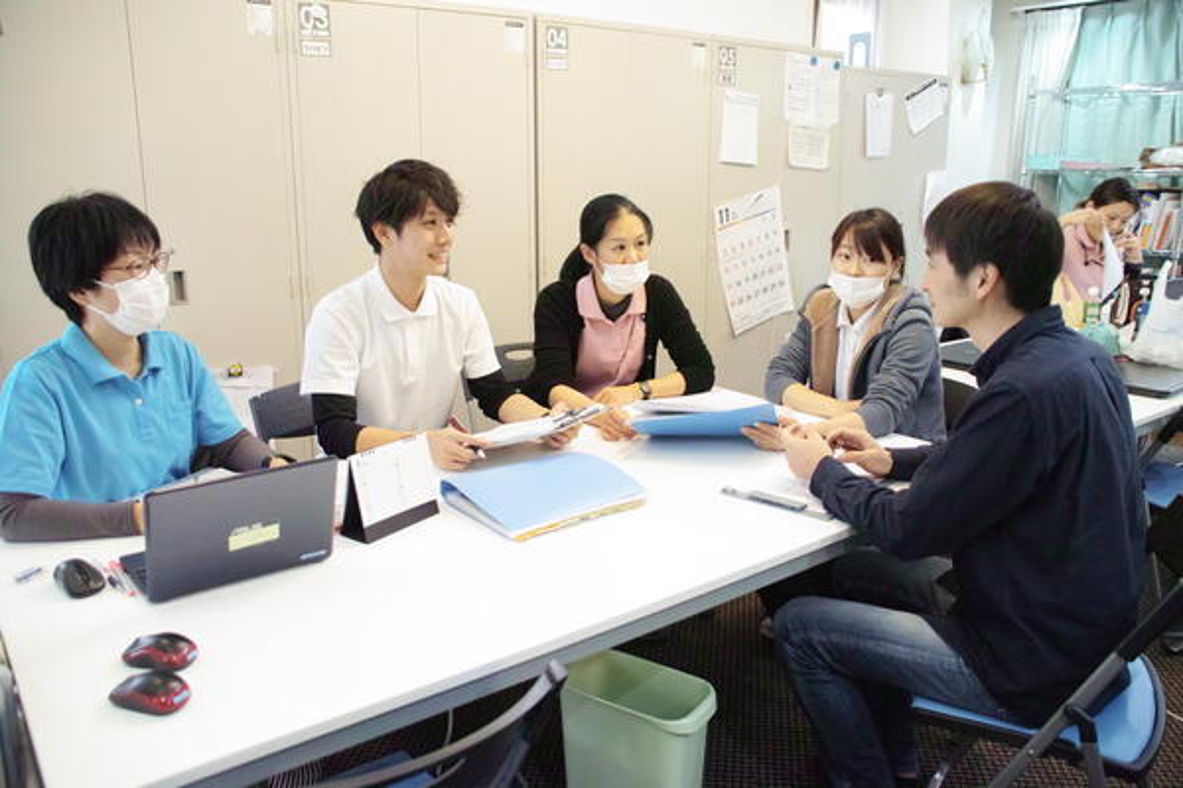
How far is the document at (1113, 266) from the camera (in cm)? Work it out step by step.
Opposite edges: (1106, 231), (1104, 299)
Real size ≈ 24.3 cm
Apparent size = √((1106 − 1104)² + (299 − 231)²) = 68 px
Focal length ≈ 890 px
Distance = focal length × real size ÷ apparent size = 890 × 24.3 ÷ 68 = 318.0 cm
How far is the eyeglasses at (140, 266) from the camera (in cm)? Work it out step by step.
Opposite edges: (101, 272), (173, 254)
Real size ≈ 12.9 cm
Apparent size = √((173 − 101)² + (272 − 254)²) = 74 px
Distance = focal length × real size ÷ apparent size = 890 × 12.9 ÷ 74 = 155.1 cm
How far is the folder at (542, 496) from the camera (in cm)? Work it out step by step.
Opposite edges: (458, 510), (631, 475)
Real size ≈ 33.9 cm
Apparent size = √((631 − 458)² + (510 − 475)²) = 177 px
Distance = focal length × real size ÷ apparent size = 890 × 33.9 ÷ 177 = 170.5 cm
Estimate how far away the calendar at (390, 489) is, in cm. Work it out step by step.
Opposite edges: (423, 436), (343, 534)
Real size ≈ 22.6 cm
Apparent size = √((423 − 343)² + (534 − 436)²) = 127 px
Distance = focal length × real size ÷ apparent size = 890 × 22.6 ÷ 127 = 158.4 cm
